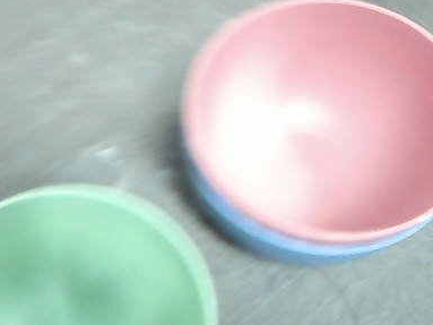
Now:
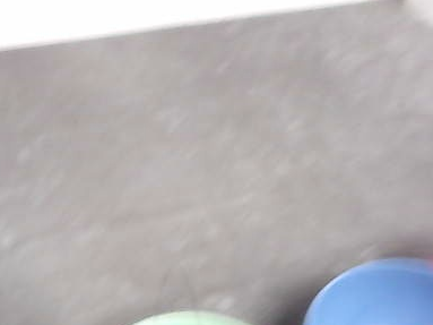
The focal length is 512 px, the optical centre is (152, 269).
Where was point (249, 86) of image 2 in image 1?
out of view
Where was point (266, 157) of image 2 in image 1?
out of view
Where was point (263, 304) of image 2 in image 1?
[151, 140]
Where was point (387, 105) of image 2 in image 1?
out of view
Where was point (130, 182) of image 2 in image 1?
out of view
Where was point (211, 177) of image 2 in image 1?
out of view
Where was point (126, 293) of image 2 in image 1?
out of view
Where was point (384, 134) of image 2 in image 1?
out of view
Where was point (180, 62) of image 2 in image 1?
out of view
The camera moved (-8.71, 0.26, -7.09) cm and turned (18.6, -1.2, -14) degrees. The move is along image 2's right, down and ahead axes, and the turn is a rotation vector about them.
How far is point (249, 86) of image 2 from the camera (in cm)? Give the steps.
Same point in image 1: out of view, so can't triangulate
Depth by eye ≈ 72.1 cm
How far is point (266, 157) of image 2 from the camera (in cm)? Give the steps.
Same point in image 1: out of view, so can't triangulate
Depth by eye ≈ 61.7 cm
